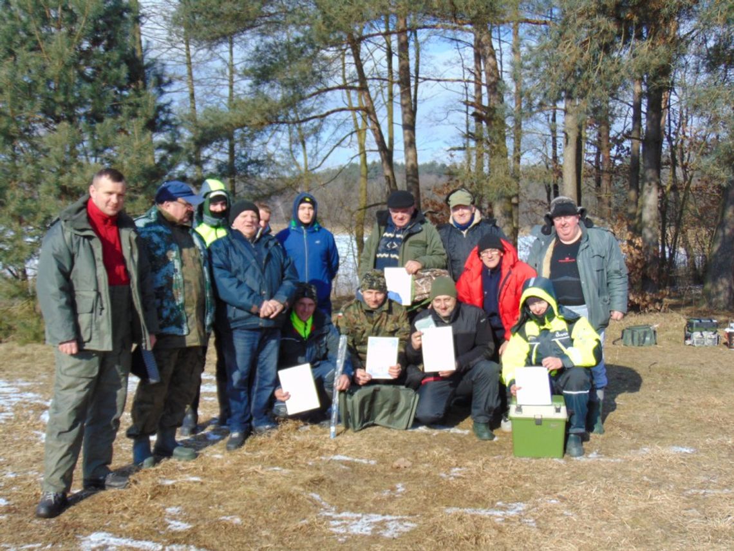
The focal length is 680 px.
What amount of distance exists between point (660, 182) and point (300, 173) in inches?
301

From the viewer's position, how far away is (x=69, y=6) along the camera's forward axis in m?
8.92

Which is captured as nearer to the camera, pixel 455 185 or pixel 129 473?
pixel 129 473

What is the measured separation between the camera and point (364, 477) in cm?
431

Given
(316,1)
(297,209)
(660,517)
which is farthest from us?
(316,1)

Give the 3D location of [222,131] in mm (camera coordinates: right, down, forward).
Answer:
(-2226, -2222, 10539)

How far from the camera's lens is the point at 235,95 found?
1113 centimetres

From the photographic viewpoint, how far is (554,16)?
10117mm

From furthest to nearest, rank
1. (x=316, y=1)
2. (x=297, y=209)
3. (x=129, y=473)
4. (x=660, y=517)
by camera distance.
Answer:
1. (x=316, y=1)
2. (x=297, y=209)
3. (x=129, y=473)
4. (x=660, y=517)

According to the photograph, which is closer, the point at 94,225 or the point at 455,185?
the point at 94,225

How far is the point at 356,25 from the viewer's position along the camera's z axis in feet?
32.6

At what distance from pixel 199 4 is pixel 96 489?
8420mm

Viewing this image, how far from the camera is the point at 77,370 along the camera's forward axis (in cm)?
372

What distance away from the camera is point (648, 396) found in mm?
6363

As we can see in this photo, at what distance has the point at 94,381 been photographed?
381cm

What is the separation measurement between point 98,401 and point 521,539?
2.46 metres

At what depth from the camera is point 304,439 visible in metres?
5.03

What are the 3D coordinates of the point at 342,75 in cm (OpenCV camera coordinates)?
(-42, -346, 1184)

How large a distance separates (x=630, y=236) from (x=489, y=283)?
8040mm

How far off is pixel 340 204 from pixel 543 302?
39.5ft

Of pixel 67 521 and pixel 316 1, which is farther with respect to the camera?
pixel 316 1

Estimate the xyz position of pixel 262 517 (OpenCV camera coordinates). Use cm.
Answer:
(-56, 130, 368)

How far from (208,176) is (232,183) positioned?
67 cm
